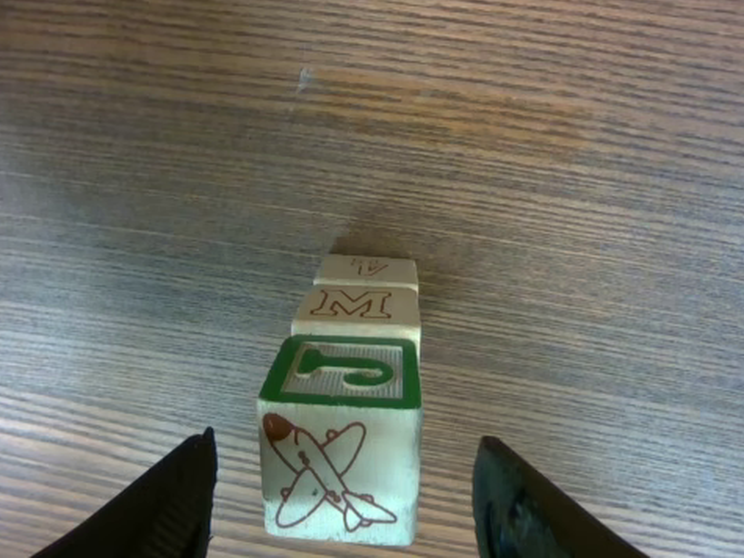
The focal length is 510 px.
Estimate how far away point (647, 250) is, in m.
0.164
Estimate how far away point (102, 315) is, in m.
0.190
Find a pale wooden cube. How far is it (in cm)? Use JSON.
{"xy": [340, 398], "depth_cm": 8.7}
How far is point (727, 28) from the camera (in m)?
0.144
